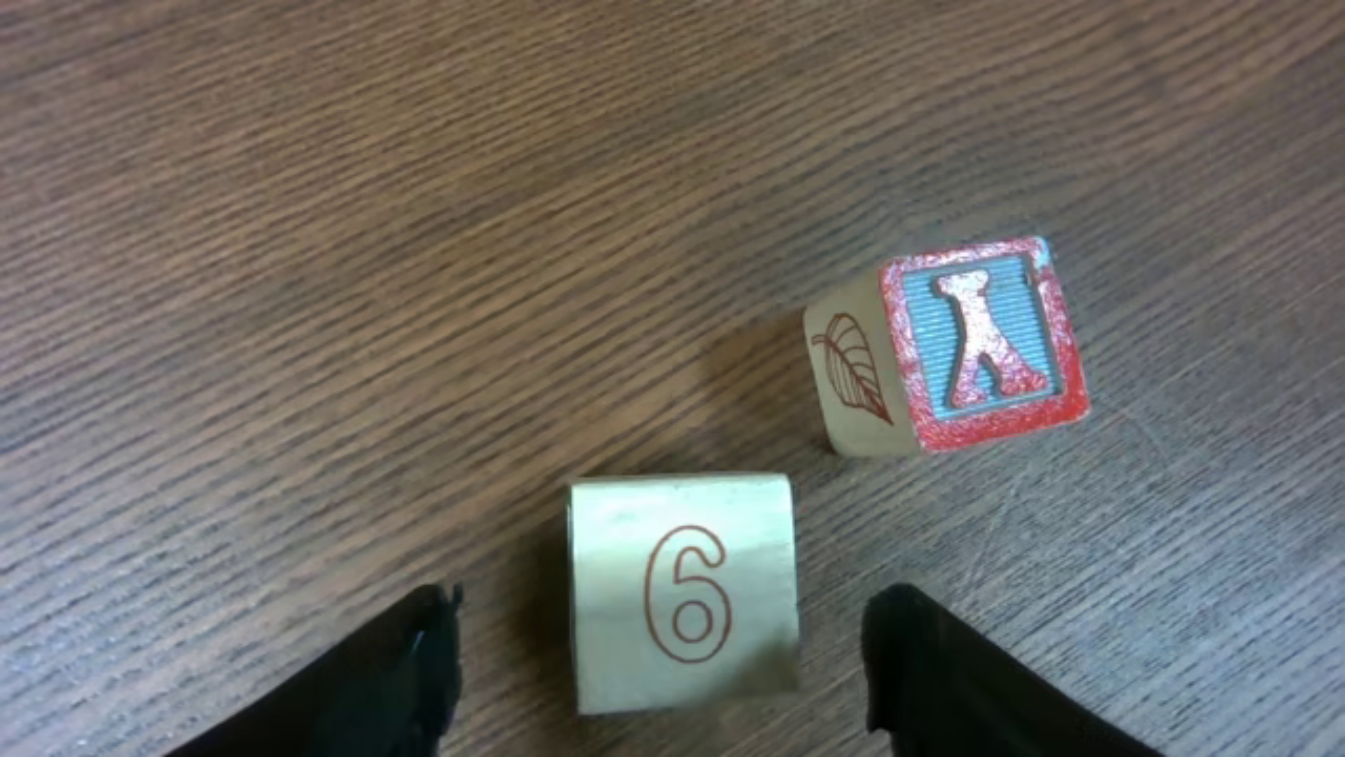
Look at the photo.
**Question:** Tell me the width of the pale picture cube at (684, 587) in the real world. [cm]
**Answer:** About 3.0cm across.

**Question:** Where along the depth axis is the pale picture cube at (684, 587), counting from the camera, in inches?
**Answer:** 3.6in from the camera.

